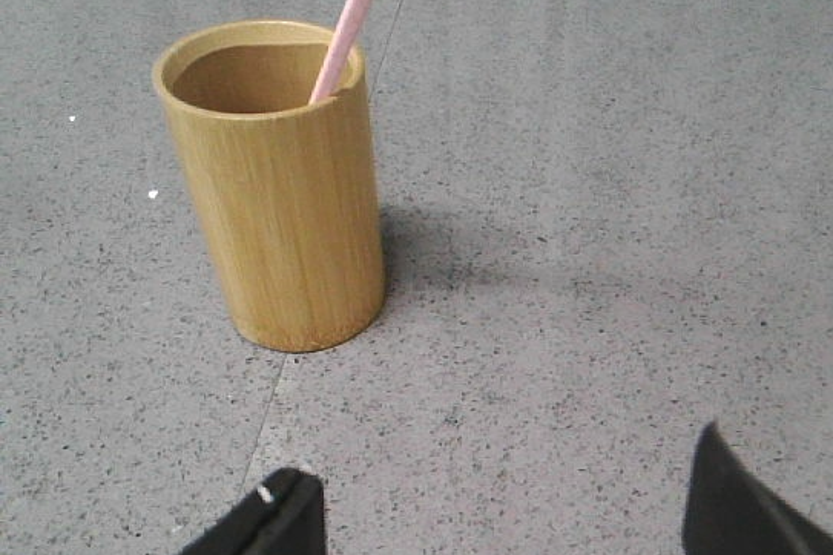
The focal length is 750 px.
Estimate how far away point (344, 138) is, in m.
0.304
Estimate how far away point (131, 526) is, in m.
0.308
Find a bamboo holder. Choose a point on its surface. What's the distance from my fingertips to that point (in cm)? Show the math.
Where the fingertips would meet: pixel (505, 517), depth ~ 11.7 cm
Bamboo holder: pixel (278, 167), depth ~ 29.3 cm
Forward = object depth - fingertip depth = 29.3 - 11.7 = 17.6 cm
Right of the fingertips ~ -8.3 cm
Down from the fingertips ~ -8.7 cm
Straight-line distance = sqrt(forward**2 + right**2 + down**2) = sqrt(17.6**2 + (-8.3)**2 + (-8.7)**2) = 21.3 cm
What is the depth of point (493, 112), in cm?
52.6
